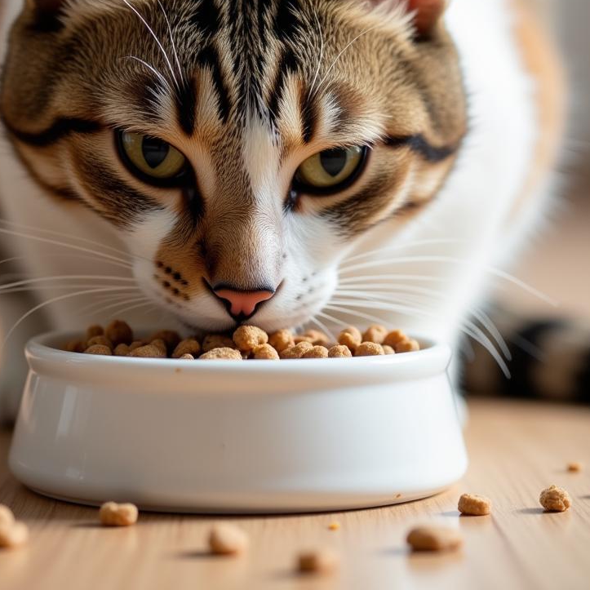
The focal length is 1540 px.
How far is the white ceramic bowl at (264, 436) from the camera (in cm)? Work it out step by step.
Opposite edges: (14, 425), (464, 434)
Real size: about 12.3 cm
Size in pixels = sqrt((464 - 14)^2 + (434 - 425)^2) = 450 px
Depth = focal length * real size / size in pixels = 1540 * 12.3 / 450 = 42.1 cm
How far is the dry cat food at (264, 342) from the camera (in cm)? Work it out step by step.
Opposite edges: (72, 340), (419, 344)
Real size: about 10.2 cm
Size in pixels = sqrt((419 - 72)^2 + (344 - 340)^2) = 347 px
Depth = focal length * real size / size in pixels = 1540 * 10.2 / 347 = 45.3 cm
